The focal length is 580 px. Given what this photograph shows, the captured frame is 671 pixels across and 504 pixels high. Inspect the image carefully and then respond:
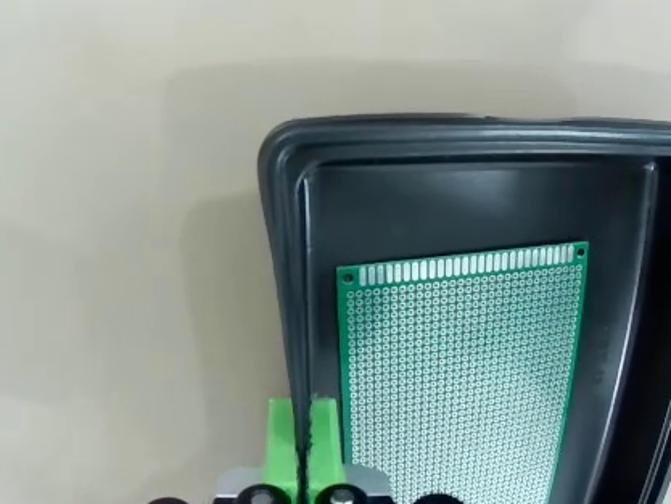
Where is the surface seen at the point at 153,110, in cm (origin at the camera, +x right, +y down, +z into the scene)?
(-4.5, -3.6, 13.8)

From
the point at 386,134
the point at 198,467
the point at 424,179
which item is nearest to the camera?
the point at 386,134

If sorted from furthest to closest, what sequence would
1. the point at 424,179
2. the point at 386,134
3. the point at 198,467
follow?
the point at 198,467
the point at 424,179
the point at 386,134

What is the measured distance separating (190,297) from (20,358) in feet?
0.181

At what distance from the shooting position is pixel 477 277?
0.499 ft

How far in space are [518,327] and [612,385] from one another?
48 mm

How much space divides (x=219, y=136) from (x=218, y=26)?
0.028 metres

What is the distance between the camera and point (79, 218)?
0.142 metres

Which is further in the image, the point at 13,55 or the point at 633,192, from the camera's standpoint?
the point at 633,192

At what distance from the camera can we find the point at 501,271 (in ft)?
0.501

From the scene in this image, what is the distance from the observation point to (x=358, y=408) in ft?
0.518

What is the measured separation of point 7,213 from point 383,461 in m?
0.128

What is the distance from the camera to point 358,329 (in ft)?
0.494

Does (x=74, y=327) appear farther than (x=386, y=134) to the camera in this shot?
Yes

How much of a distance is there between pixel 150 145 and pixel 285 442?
80 millimetres

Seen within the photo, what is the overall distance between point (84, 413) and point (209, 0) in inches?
4.79

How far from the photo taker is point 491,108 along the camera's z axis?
15.5 cm

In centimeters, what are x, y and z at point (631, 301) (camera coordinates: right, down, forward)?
(9.3, 1.5, 16.6)

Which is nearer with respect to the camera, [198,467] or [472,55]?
[472,55]

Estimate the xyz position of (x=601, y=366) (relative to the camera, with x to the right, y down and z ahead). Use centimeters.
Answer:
(8.6, 3.6, 17.1)

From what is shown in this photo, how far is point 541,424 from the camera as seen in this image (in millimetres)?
173

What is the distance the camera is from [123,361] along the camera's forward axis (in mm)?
155

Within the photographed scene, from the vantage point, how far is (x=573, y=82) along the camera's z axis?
0.516 feet
